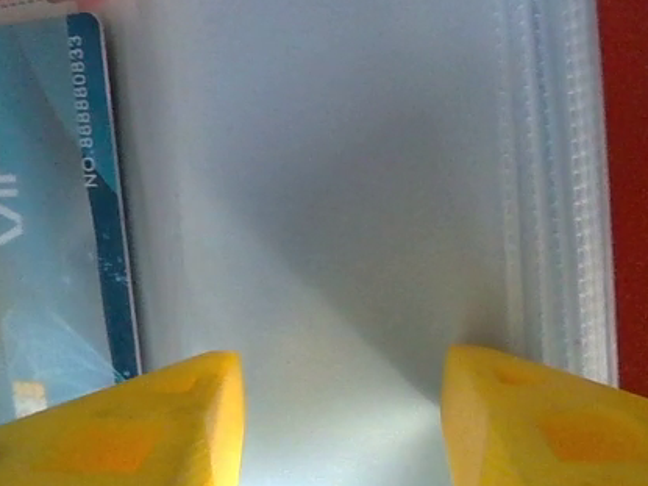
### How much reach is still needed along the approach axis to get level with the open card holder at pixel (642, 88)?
1.0 centimeters

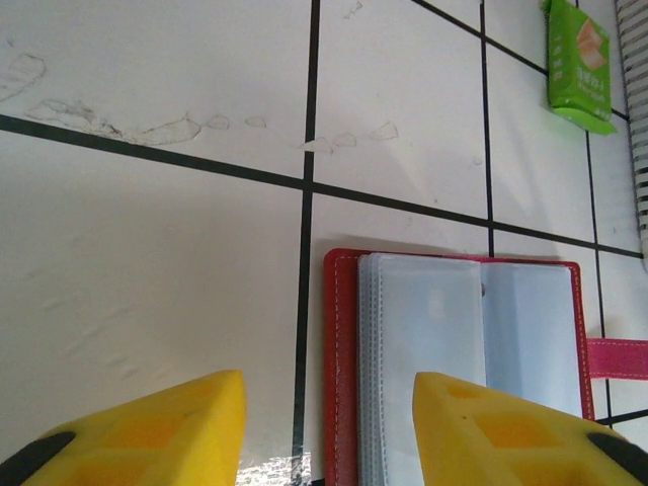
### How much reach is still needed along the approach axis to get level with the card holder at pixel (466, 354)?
5.0 centimeters

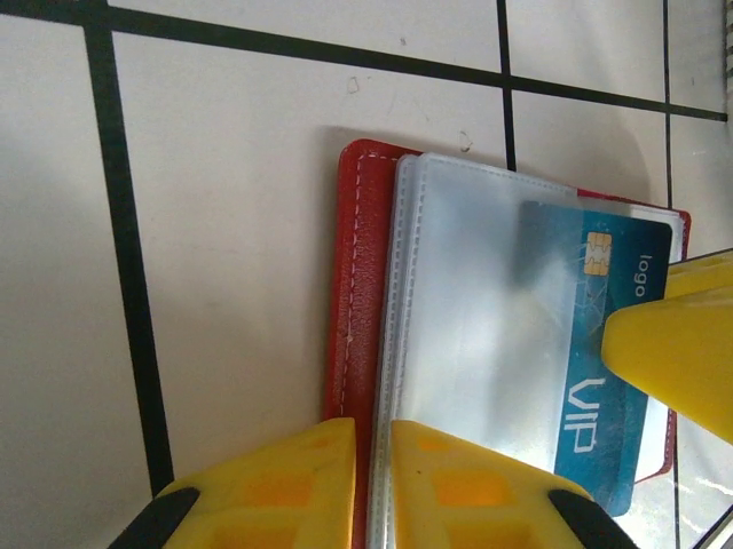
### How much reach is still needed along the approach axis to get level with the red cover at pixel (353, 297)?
1.1 centimeters

